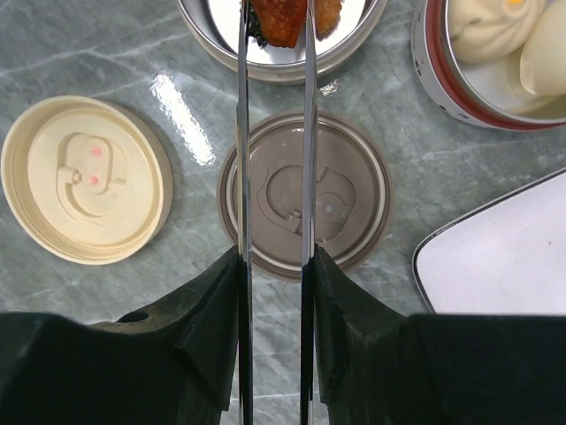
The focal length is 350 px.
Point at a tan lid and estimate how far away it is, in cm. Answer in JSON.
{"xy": [87, 177], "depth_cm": 25.0}
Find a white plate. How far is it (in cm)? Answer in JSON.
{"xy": [496, 261], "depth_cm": 23.5}
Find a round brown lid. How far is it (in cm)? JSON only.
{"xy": [355, 189], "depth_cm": 23.5}
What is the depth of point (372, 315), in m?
0.076
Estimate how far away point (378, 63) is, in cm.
22.3
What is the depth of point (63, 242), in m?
0.256
